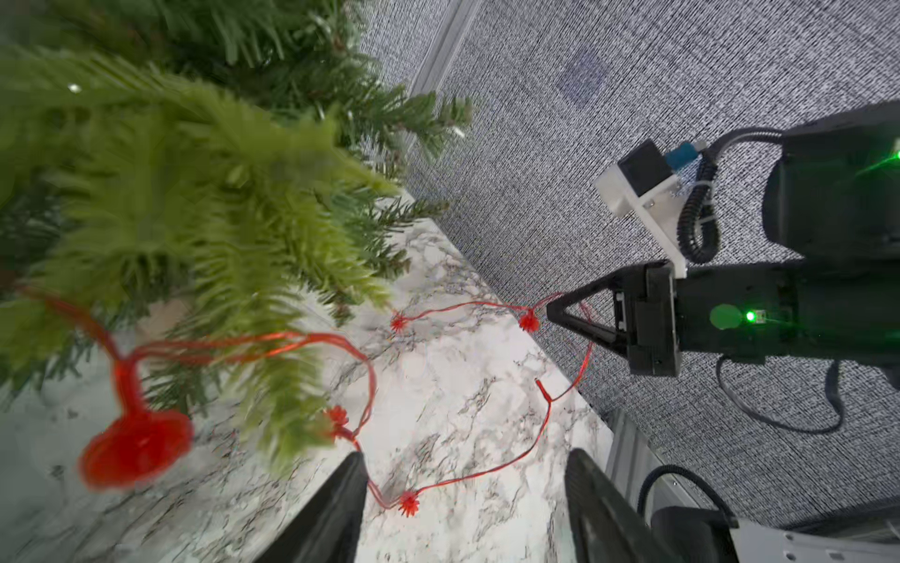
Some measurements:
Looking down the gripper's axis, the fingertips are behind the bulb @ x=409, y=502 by 11.7 cm.
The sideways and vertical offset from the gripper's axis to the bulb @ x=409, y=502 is 4.7 cm to the left and 21.5 cm down.
